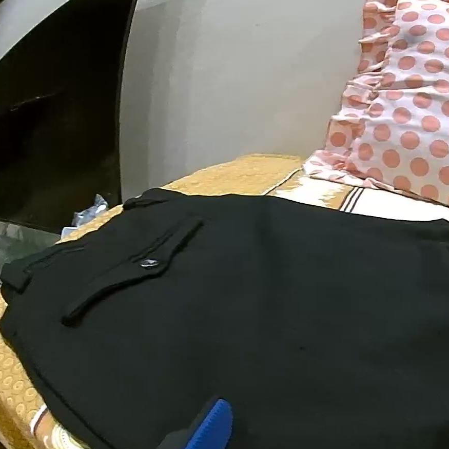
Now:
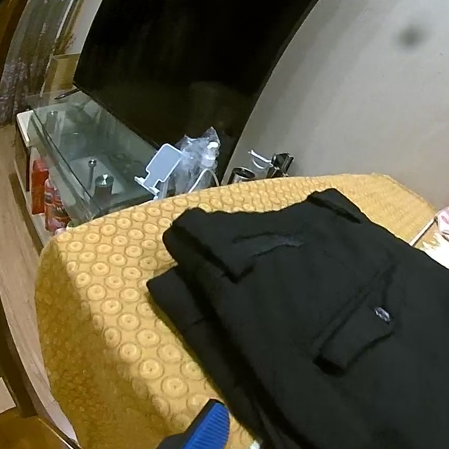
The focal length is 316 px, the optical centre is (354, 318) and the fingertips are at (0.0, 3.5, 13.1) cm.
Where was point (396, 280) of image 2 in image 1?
[179, 231]
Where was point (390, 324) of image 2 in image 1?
[155, 269]
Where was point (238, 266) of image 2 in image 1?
[23, 284]
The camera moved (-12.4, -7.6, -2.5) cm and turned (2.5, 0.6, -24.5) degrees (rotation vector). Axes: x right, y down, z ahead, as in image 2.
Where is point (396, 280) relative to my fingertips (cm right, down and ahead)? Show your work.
Match in image 1: (179, 231)
Lens distortion: too large to triangulate
Depth ≈ 22.6 cm
Right of the camera = (x - centre x) × depth / focal length = (396 - 354) × 22.6 / 316 = 3.0 cm
Down from the camera = (y - centre y) × depth / focal length = (280 - 318) × 22.6 / 316 = -2.7 cm
From the fingertips = (right, down, depth) - fingertips = (3.0, -2.7, 22.6) - (0.0, 3.5, 13.1) = (3.0, -6.2, 9.5) cm
Would the fingertips close on that exact spot? no
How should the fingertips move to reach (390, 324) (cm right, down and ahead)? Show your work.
Match in image 1: (155, 269)
Lens distortion: too large to triangulate
Depth ≈ 18.7 cm
Right of the camera = (x - centre x) × depth / focal length = (390 - 354) × 18.7 / 316 = 2.1 cm
Down from the camera = (y - centre y) × depth / focal length = (324 - 318) × 18.7 / 316 = 0.4 cm
From the fingertips = (right, down, depth) - fingertips = (2.1, 0.4, 18.7) - (0.0, 3.5, 13.1) = (2.1, -3.1, 5.6) cm
Would the fingertips close on that exact spot? no
